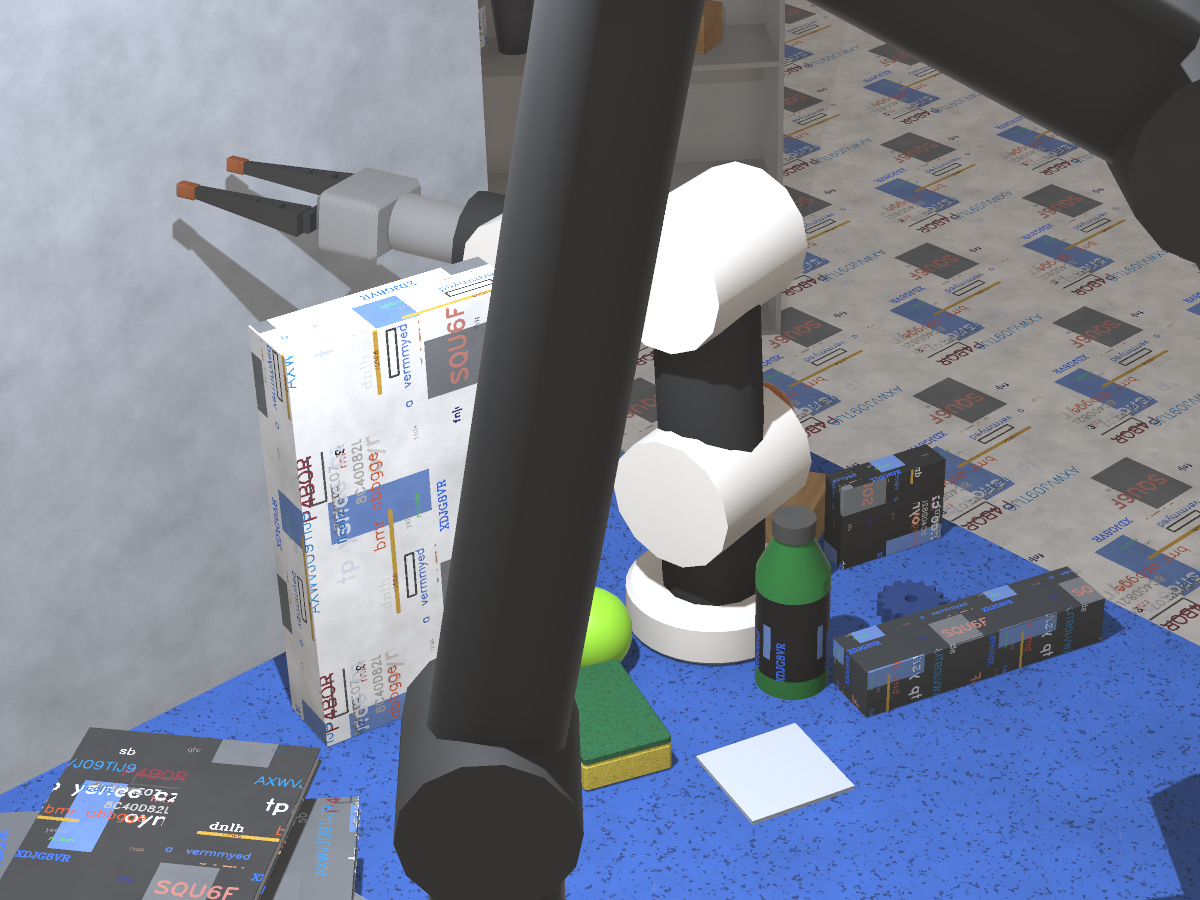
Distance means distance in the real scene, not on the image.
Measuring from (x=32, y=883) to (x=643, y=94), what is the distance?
2.058 feet

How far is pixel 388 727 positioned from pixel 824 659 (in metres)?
0.307

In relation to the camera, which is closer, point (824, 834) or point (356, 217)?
point (824, 834)

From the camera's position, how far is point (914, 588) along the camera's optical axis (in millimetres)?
1755

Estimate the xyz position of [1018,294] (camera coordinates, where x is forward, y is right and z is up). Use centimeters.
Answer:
(379.2, 66.7, 24.8)

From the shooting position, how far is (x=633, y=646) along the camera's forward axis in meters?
1.723

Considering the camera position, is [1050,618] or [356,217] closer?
[1050,618]

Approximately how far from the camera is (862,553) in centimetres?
180.2

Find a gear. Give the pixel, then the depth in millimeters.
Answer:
(906,599), 1749 millimeters

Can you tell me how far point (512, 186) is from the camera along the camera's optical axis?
110.5 centimetres

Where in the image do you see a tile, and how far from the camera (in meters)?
[774, 773], 1.589 meters

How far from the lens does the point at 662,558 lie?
66.21 inches

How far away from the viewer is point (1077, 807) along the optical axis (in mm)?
1555

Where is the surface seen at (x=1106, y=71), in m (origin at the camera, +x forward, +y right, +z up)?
(1.064, 0.227, 0.169)

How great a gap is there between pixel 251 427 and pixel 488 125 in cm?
163.7

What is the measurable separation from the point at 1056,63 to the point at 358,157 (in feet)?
3.563

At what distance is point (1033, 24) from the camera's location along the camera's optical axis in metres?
1.051

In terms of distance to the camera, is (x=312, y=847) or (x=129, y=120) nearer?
(x=312, y=847)

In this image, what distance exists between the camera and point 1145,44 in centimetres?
106.6
